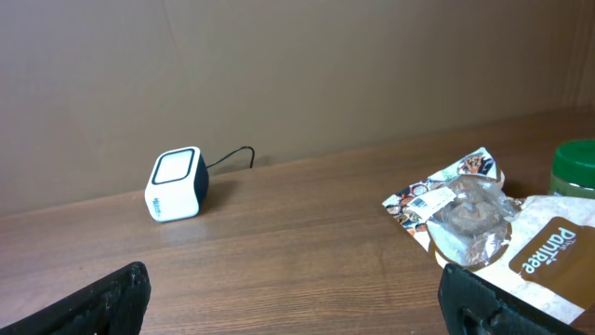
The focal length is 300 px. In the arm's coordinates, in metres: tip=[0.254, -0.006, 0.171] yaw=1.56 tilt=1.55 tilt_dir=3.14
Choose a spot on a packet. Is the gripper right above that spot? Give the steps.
Packet: pixel (483, 223)
Spot straight below the gripper: below the image
Gap right in the image ≈ 0.171 m
Gap up in the image ≈ 0.191 m
Image right, in the arm's axes = (cos(yaw), sin(yaw)) = (cos(1.56), sin(1.56)) = (0.011, 1.000)
Image up, in the arm's axes = (-sin(yaw), cos(yaw)) = (-1.000, 0.011)
Move = gap right · image right + gap up · image up = 0.171 · (0.011, 1.000) + 0.191 · (-1.000, 0.011) = (-0.189, 0.173) m
New position = tip + move = (0.254, -0.006) + (-0.189, 0.173) = (0.065, 0.167) m
Distance to move = √((-0.189)² + 0.173²) = 0.256 m
Lined up (within 0.02 m)? 0.256 ≥ 0.02, so no
